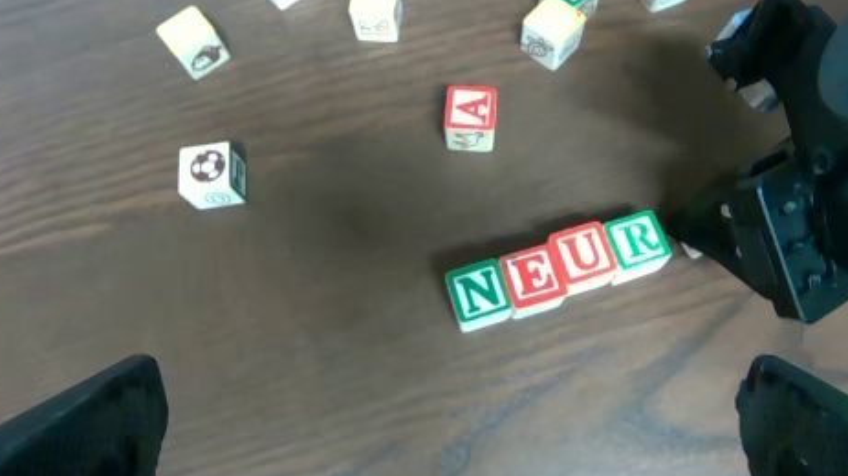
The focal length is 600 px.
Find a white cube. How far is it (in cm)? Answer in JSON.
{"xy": [209, 174], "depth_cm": 34.6}
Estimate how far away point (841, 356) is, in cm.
32.3
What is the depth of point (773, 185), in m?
0.238
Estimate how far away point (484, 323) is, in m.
0.324
